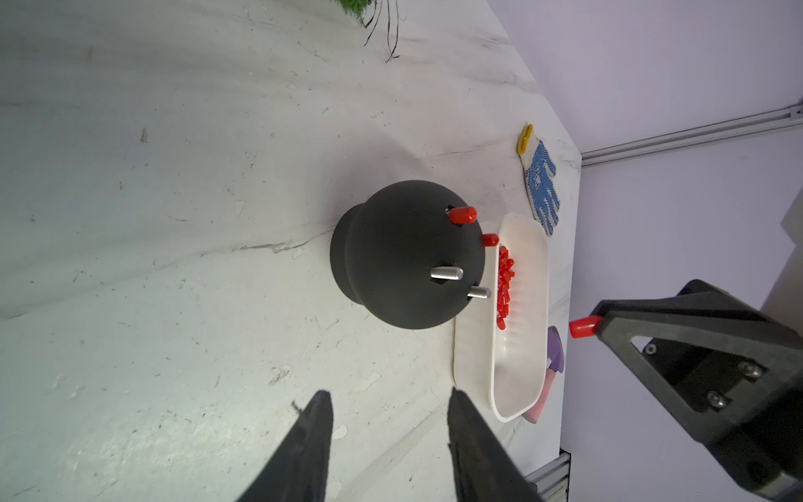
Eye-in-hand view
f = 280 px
Query: If I nudge the bare screw seen at [717, 401] horizontally to decrease its separation from the gripper, does it move right or left?
A: right
B: left
Result: B: left
Query: Suppose the bare screw seen at [717, 401] gets bumped leftward in the photo. Does that move it toward the centre?
A: yes
B: no
Result: A: yes
